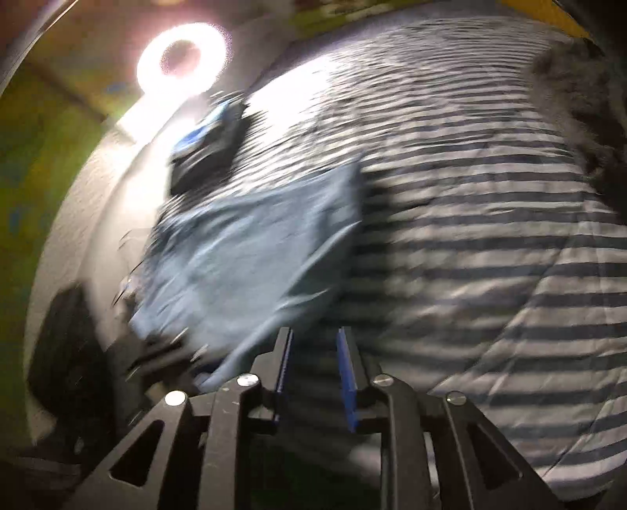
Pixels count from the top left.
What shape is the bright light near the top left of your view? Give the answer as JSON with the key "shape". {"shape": "ring"}
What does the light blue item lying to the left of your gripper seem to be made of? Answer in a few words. Soft fabric
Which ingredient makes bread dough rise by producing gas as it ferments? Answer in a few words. Yeast
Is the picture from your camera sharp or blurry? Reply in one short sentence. The picture is rather blurry.
What's the distance to the spot near (251, 251) from the camera position? [cm] 25.3cm
